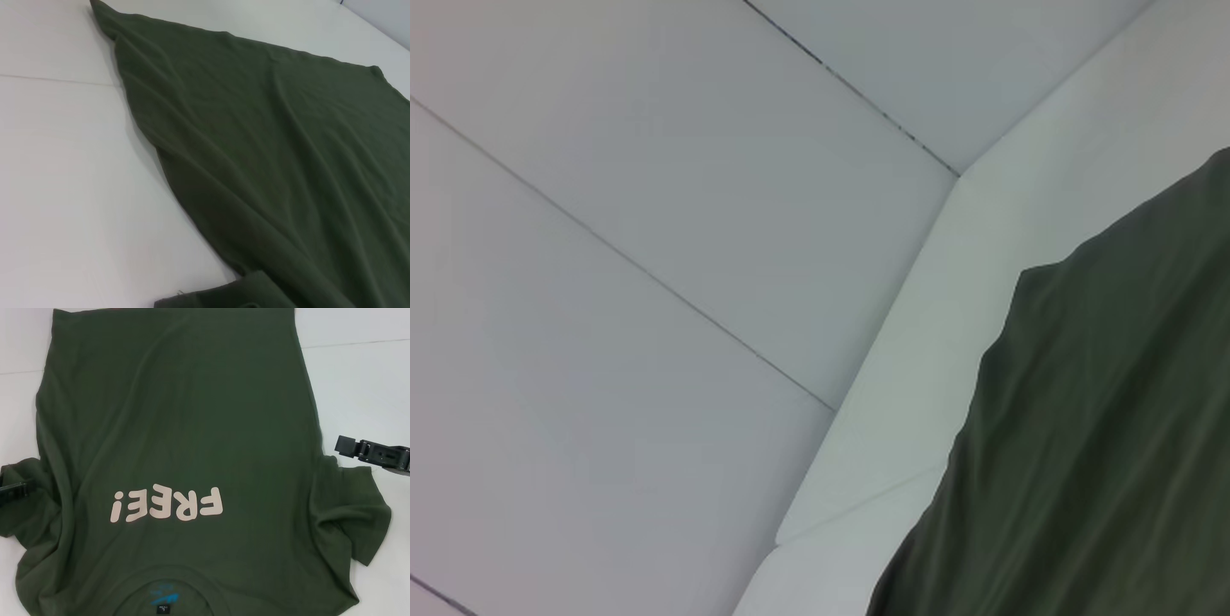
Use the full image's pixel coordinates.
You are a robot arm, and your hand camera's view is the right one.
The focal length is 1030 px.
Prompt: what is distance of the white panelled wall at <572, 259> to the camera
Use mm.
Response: Around 1066 mm.

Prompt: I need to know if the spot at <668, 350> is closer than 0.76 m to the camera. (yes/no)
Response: no

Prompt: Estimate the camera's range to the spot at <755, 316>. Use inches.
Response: It's 44.5 in away.

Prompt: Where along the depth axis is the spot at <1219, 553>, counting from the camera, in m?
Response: Estimated at 0.426 m.

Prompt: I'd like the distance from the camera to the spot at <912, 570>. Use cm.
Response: 66.6 cm from the camera.

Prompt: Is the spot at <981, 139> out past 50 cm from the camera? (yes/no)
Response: yes

